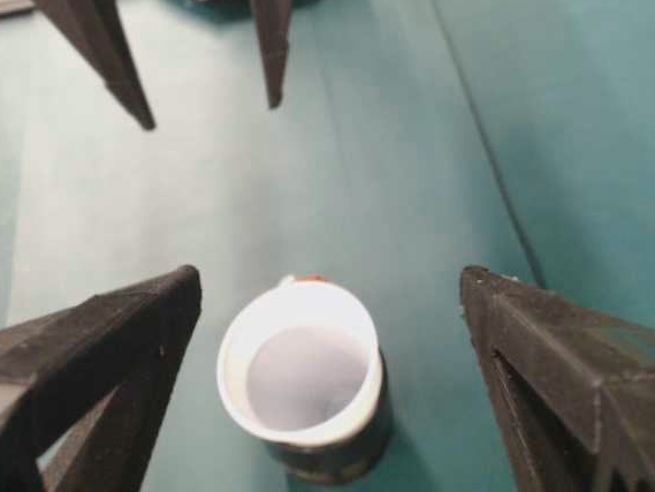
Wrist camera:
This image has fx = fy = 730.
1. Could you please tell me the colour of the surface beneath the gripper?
Teal green
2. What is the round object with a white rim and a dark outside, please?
A cup
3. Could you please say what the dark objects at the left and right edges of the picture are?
They are the fingers of the gripper.
4. Does the spot near (345, 455) fall at a range of less than 200 mm from the camera?
No.
5. For the log: distance between the cup near (302, 368) and the spot near (345, 455) (millimeters)?
About 55 mm.
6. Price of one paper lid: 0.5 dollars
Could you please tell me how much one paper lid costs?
One paper lid costs 0.5 dollars.
